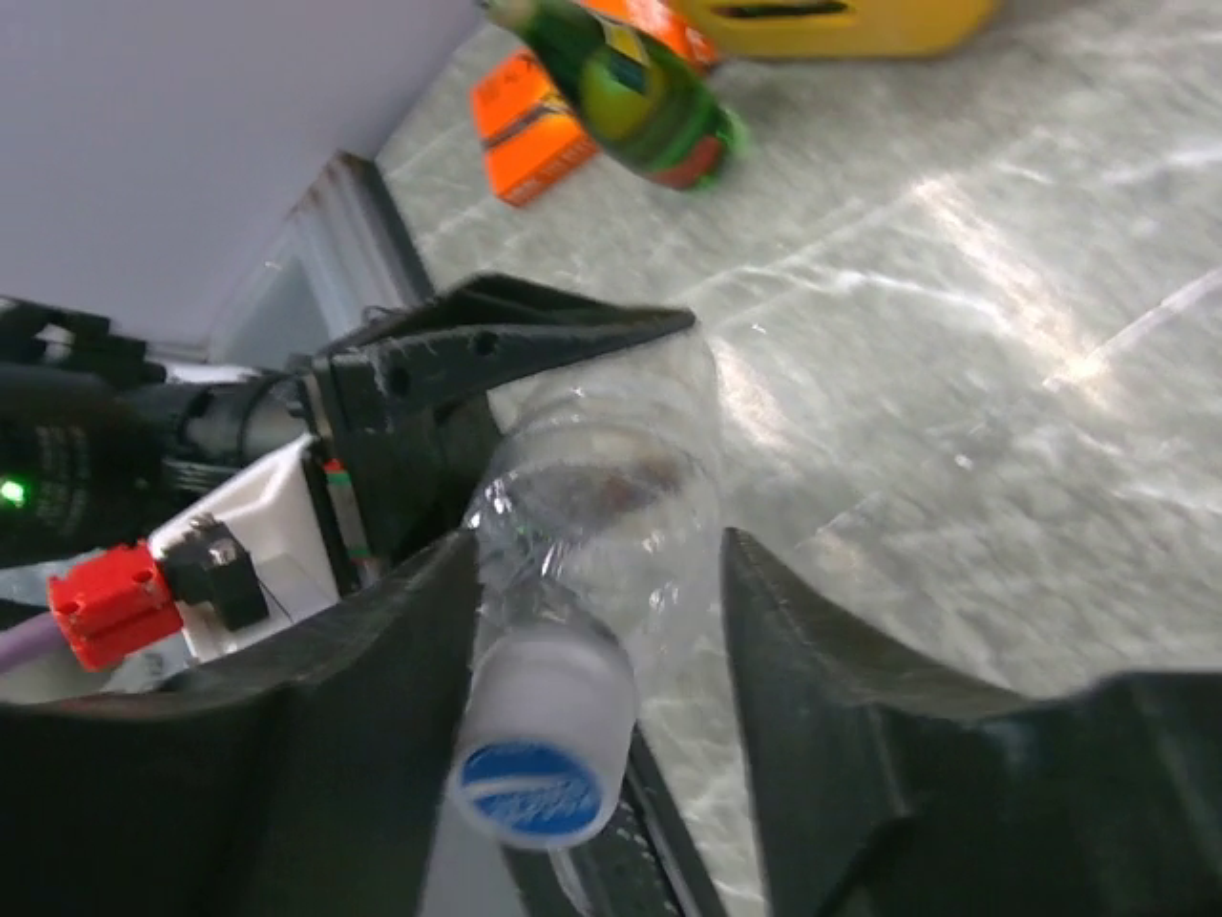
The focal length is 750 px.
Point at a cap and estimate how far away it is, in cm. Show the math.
Position in the image: (545, 736)
Opposite edges: (521, 846), (569, 628)
Span in the image = sqrt((569 - 521)^2 + (846 - 628)^2) = 223 px
Real span: about 3.8 cm
Depth = focal length * real span / span in the image = 750 * 3.8 / 223 = 12.8 cm
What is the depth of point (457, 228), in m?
0.618
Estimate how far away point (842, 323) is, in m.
0.429
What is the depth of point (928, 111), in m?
0.411
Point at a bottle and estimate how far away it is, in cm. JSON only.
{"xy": [596, 507], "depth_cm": 17.4}
